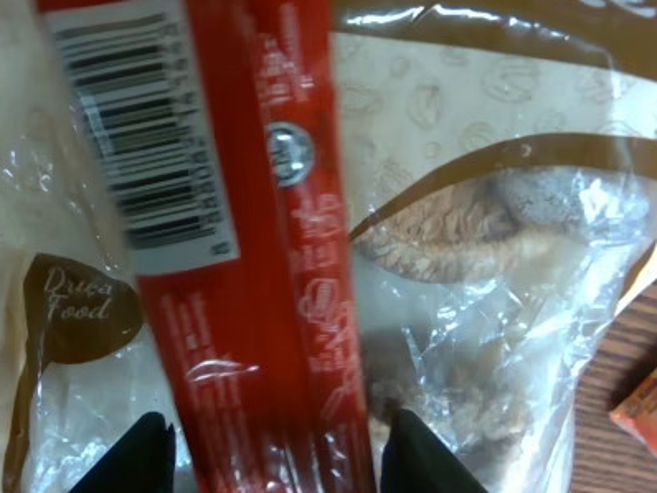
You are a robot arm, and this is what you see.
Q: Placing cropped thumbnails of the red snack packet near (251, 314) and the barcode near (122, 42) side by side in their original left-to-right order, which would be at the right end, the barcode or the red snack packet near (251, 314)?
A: the red snack packet
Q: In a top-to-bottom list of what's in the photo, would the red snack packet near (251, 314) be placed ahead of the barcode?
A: no
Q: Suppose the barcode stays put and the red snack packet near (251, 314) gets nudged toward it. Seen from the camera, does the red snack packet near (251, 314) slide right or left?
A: left
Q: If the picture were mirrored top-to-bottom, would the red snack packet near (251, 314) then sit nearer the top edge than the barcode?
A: yes
